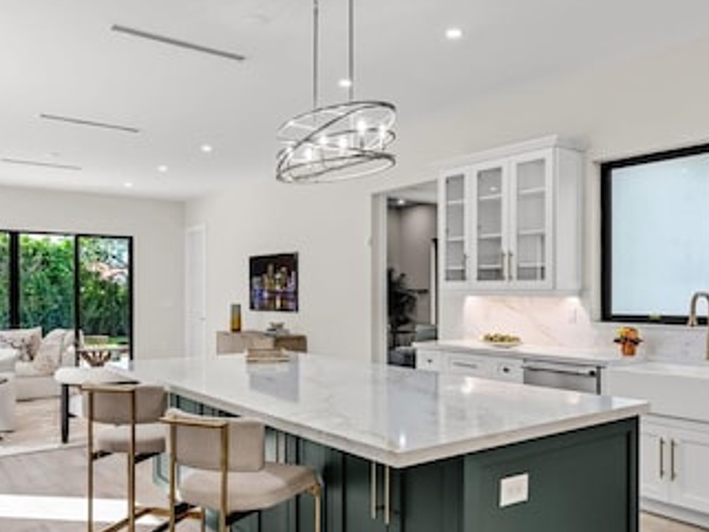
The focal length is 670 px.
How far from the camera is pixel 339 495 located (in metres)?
2.57

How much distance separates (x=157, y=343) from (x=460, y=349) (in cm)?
731

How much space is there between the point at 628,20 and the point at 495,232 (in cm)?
175

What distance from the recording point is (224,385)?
310cm

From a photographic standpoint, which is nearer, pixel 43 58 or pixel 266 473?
pixel 266 473

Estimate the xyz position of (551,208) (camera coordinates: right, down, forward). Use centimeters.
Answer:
(136, -39, 463)

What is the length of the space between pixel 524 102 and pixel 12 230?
307 inches

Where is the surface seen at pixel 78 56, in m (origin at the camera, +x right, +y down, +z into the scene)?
(-1.79, -1.36, 4.56)

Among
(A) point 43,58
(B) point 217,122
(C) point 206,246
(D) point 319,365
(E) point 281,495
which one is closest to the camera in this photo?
(E) point 281,495

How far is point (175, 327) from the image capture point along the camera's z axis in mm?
11291

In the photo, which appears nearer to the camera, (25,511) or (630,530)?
(630,530)

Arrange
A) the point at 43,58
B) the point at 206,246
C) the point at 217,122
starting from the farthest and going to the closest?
the point at 206,246, the point at 217,122, the point at 43,58

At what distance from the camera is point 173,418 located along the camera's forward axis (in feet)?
7.37

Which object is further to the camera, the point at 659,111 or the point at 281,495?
the point at 659,111

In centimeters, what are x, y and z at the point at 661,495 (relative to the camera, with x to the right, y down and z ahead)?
(177, 132, 374)

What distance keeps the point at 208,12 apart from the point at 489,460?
296 centimetres

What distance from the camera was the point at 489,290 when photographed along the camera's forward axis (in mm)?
5091

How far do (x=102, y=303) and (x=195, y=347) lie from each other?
1.60 metres

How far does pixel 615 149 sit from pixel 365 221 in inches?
114

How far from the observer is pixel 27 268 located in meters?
10.0

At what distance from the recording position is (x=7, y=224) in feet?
32.3

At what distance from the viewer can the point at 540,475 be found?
219 cm

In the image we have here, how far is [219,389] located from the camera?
9.72ft
